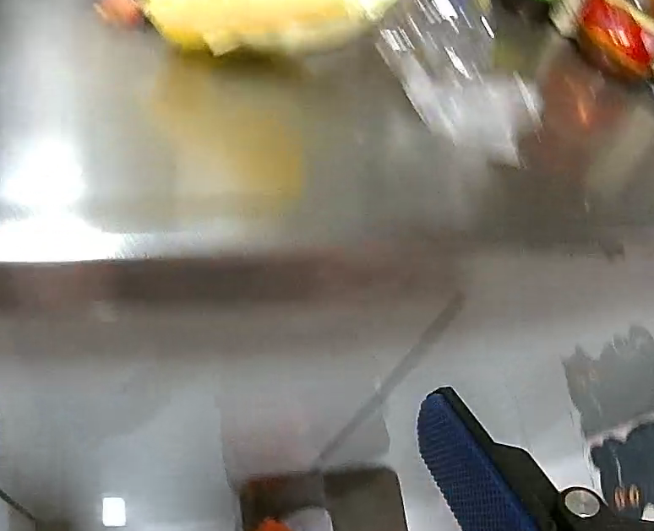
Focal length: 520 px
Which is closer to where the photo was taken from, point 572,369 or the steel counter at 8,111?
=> The steel counter at 8,111
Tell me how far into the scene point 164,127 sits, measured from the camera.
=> 8.0 inches
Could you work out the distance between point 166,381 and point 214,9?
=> 8.6 inches
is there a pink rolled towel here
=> Nope
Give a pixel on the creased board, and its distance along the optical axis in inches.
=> No creased board in view
